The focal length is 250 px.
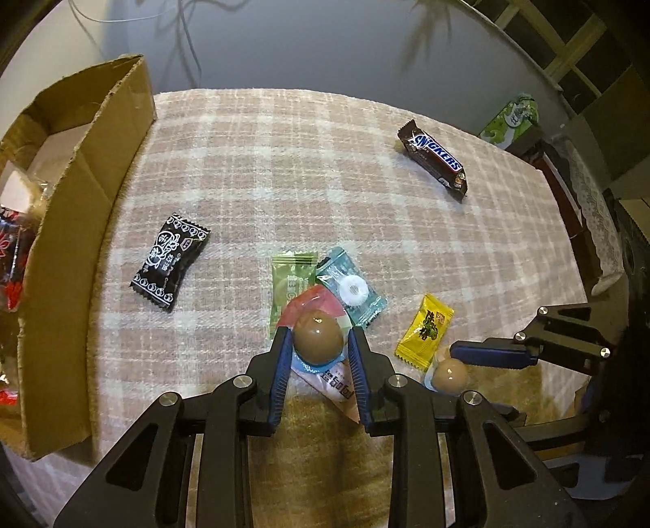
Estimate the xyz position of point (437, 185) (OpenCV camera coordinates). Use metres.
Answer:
(0.105, -0.077, 0.197)

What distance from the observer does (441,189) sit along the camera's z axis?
19.7 centimetres

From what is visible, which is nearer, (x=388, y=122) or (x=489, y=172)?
(x=388, y=122)

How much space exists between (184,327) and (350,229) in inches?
4.53

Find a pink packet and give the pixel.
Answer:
(339, 388)

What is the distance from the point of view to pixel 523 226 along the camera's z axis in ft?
0.742

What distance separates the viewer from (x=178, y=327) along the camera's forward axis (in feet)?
0.375

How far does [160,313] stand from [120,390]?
0.053 metres

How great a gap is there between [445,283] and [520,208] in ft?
0.656

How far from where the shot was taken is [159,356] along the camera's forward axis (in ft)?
0.349

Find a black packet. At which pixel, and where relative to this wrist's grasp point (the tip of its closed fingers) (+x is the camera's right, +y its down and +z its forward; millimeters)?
(170, 262), offset (-78, -39, -16)

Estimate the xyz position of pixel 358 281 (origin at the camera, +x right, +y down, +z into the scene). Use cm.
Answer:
(2.2, 0.6, 14.3)

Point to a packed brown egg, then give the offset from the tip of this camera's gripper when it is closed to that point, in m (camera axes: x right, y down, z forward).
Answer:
[317,334], offset (-0.001, -0.005, -0.015)

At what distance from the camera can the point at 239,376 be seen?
0.079 metres

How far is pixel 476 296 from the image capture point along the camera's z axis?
171mm

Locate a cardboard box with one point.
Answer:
(87, 179)

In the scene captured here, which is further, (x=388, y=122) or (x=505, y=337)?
(x=388, y=122)

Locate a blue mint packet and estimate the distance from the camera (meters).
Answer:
(353, 289), 0.141 meters

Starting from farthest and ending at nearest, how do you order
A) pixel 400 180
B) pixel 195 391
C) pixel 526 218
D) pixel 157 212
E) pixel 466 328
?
pixel 526 218 → pixel 400 180 → pixel 466 328 → pixel 157 212 → pixel 195 391

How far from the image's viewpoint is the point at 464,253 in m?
0.181

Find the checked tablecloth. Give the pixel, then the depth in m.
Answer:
(284, 163), 0.161 m

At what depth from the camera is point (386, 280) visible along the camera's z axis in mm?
154

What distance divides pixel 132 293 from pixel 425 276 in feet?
0.610
